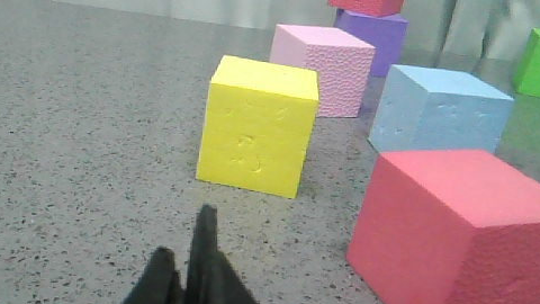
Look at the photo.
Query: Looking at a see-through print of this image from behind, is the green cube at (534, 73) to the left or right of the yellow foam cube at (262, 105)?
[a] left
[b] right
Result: [a]
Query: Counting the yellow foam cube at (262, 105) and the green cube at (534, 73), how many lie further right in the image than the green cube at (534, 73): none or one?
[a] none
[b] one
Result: [a]
